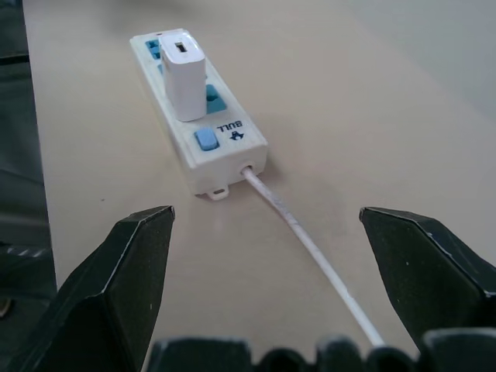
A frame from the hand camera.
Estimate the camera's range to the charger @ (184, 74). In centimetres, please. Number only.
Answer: 18.8
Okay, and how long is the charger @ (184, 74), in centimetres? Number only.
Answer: 6.0
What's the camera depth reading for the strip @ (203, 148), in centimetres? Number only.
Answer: 19.9
